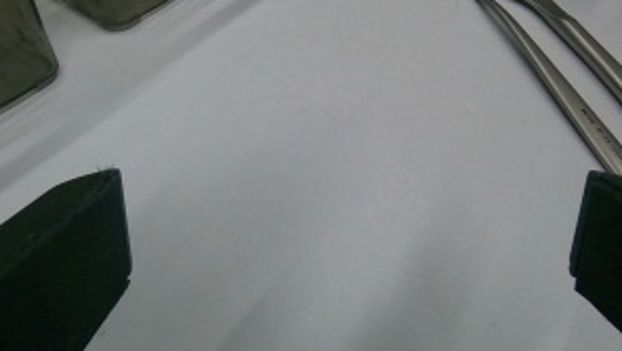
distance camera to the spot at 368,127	7.2 inches.
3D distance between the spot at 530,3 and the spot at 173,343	9.3 inches.
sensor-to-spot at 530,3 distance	9.4 inches.
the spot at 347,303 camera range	5.5 inches.
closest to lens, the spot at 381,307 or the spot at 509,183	The spot at 381,307.
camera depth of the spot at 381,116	7.3 inches.
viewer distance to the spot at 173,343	5.1 inches.
